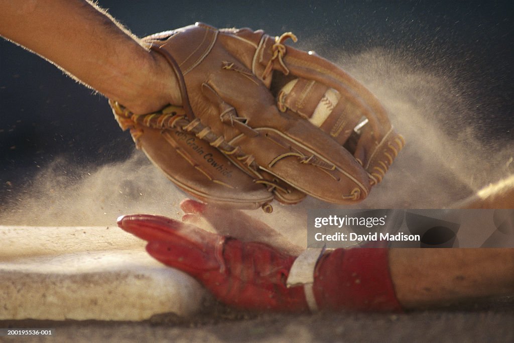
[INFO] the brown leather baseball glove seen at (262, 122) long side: 280 mm
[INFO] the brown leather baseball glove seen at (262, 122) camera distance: 759 mm
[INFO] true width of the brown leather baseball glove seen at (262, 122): 173 mm
